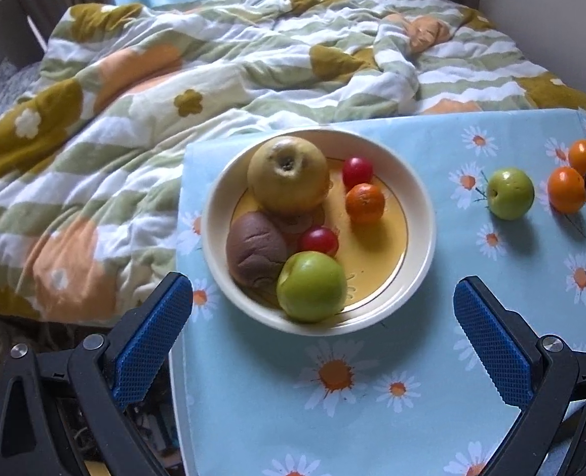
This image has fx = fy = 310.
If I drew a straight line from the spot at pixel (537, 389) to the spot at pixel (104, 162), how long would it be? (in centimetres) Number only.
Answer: 73
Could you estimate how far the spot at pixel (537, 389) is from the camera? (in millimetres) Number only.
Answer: 51
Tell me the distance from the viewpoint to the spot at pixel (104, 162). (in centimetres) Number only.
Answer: 58
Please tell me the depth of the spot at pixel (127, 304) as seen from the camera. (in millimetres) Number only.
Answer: 516
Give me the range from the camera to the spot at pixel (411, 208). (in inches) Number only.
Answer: 11
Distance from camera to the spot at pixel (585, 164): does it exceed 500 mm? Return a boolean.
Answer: false
